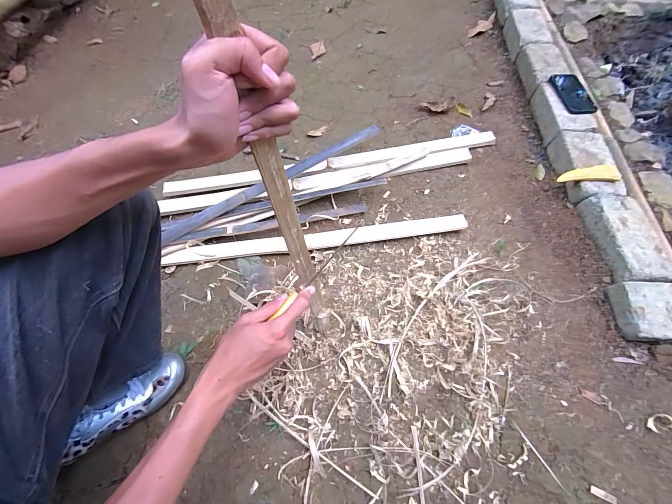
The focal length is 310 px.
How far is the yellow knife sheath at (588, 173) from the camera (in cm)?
73.4
